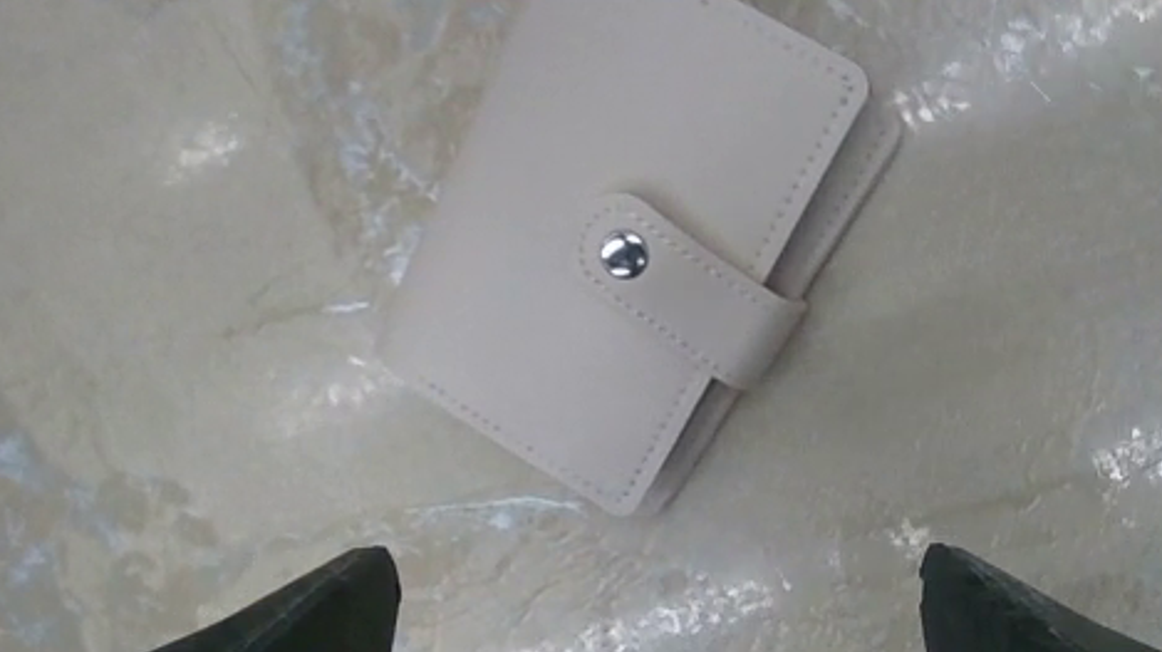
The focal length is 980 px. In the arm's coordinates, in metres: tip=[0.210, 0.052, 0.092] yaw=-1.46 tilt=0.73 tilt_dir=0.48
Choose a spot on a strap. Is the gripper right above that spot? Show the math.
Strap: at (707, 301)
Spot straight below the gripper: (765, 466)
Offset right in the picture ≈ -0.008 m
Offset up in the picture ≈ 0.038 m
Picture right, in the arm's axes = (cos(yaw), sin(yaw)) = (cos(-1.46), sin(-1.46)) = (0.111, -0.994)
Picture up, in the arm's axes = (-sin(yaw), cos(yaw)) = (0.994, 0.111)
Move = offset right × picture right + offset up × picture up = -0.008 × (0.111, -0.994) + 0.038 × (0.994, 0.111) = (0.037, 0.012) m
Target = tip + move = (0.210, 0.052) + (0.037, 0.012) = (0.247, 0.064) m
Length of the move = √(0.037² + 0.012²) = 0.039 m
Lined up (within 0.02 m)? 0.039 ≥ 0.02, so no
